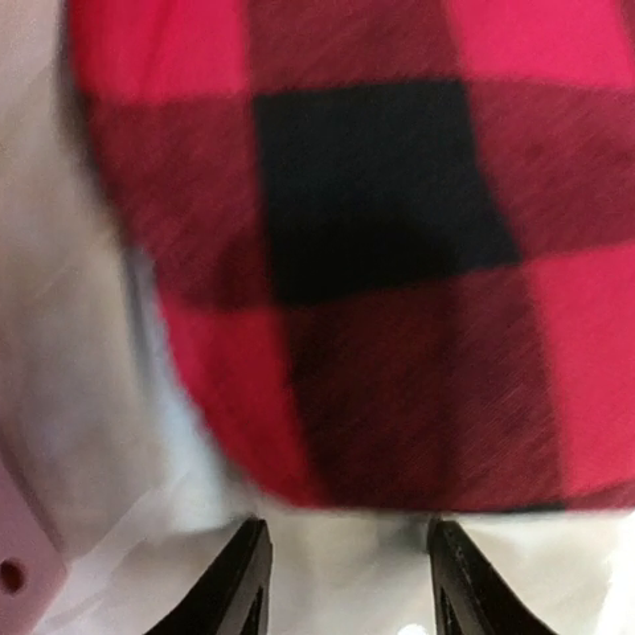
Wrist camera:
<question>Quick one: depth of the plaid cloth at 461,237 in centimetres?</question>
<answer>7.3 cm from the camera.</answer>
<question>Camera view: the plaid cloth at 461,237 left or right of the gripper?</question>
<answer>Looks like right.</answer>
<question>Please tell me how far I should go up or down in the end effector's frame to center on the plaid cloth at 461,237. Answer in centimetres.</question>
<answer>Moving 6.7 cm up aligns it.</answer>
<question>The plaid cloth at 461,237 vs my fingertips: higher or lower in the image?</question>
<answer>In the image, the plaid cloth at 461,237 appears higher than the fingertips.</answer>
